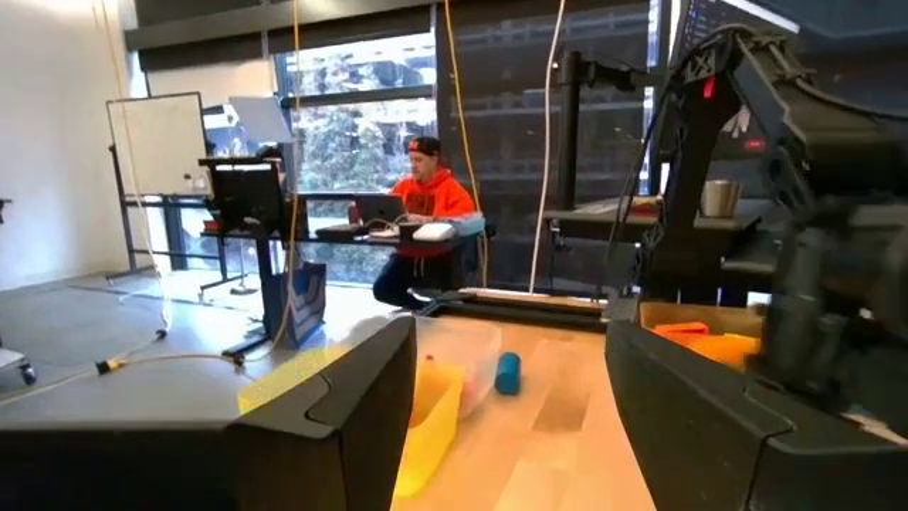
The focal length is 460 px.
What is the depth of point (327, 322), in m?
3.33
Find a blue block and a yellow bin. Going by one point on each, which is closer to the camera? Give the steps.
Blue block: pixel (508, 362), depth: about 56.0 cm
Yellow bin: pixel (440, 376), depth: about 47.1 cm
Comparison: 47.1 < 56.0
Closer: yellow bin
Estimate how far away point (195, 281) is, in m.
4.27
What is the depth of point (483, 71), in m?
3.40
